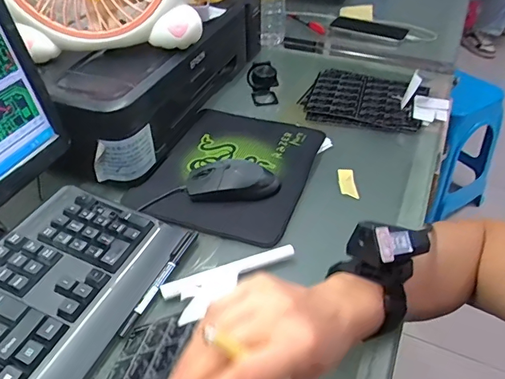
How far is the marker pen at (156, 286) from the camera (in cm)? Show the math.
Edges: (193, 231), (119, 335)
Real span parallel to the image plane ≈ 13.3 cm
Span in the image = √((193 - 119)² + (335 - 231)²) = 128 px
Focal length ≈ 440 px
Depth = focal length × real span / span in the image = 440 × 13.3 / 128 = 45.7 cm
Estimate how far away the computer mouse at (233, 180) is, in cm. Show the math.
Edges: (185, 184), (279, 181)
Real span parallel to the image plane ≈ 11.8 cm
Span in the image = √((279 - 185)² + (184 - 181)²) = 94 px
Depth = focal length × real span / span in the image = 440 × 11.8 / 94 = 55.2 cm
